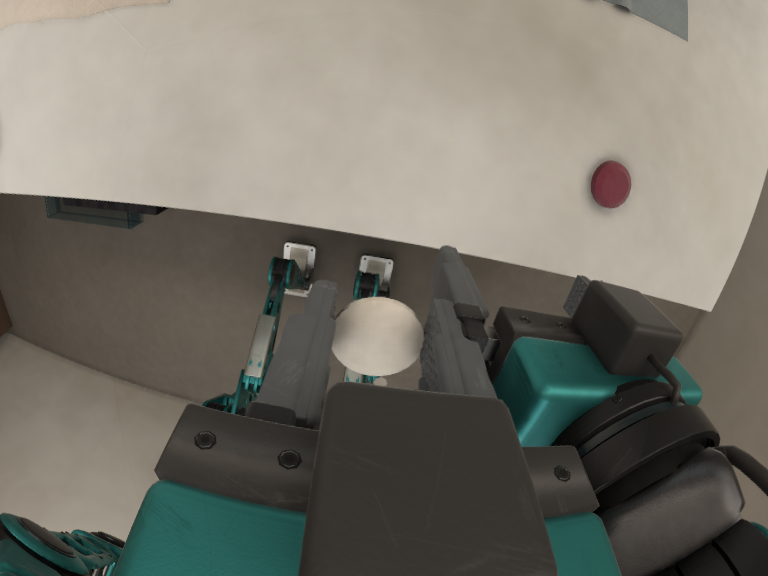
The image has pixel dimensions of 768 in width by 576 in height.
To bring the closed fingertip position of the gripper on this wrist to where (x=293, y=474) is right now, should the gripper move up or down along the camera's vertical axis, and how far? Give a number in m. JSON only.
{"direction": "down", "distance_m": 0.023}

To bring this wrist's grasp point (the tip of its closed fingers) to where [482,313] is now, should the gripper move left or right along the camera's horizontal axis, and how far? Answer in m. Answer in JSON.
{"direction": "right", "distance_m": 0.043}

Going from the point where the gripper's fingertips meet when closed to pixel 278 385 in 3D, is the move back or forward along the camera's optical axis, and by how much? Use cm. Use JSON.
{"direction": "back", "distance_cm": 6.7}

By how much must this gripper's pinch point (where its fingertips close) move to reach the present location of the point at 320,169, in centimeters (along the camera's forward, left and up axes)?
(22.3, 7.1, 14.8)

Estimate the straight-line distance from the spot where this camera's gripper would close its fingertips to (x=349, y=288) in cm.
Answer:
116.0

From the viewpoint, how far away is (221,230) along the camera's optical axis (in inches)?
47.11

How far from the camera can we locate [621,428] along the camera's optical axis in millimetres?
83

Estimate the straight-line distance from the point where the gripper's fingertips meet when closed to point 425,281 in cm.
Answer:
114.8

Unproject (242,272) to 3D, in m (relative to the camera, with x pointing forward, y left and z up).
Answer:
(1.280, 0.544, 0.060)

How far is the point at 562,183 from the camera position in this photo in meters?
0.383

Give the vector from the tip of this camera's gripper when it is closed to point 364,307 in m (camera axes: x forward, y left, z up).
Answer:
(-0.013, 0.006, 0.005)

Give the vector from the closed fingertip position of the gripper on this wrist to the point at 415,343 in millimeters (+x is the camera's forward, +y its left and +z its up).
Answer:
(-6, -15, -12)

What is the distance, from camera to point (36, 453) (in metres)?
0.994

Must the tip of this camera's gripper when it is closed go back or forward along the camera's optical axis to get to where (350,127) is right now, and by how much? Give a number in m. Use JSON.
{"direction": "forward", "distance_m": 0.201}

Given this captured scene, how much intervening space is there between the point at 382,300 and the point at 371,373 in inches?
1.52

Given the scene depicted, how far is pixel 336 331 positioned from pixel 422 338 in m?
0.038

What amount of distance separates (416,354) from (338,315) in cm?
3.9

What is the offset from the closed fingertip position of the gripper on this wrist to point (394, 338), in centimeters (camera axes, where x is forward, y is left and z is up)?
(-0.9, -0.6, -0.9)

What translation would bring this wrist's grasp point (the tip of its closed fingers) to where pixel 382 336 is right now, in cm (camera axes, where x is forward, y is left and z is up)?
(-0.9, -0.1, -0.8)

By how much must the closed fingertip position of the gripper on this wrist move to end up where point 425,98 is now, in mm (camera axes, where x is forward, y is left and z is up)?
(184, -47, 218)
